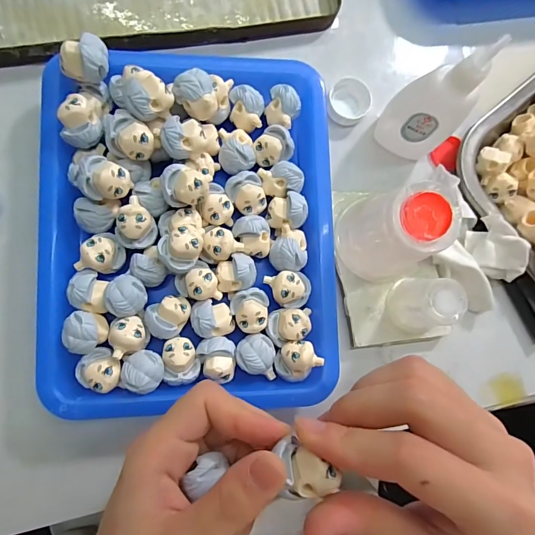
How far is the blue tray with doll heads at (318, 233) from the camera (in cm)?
23.3
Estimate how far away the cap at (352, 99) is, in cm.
27.1
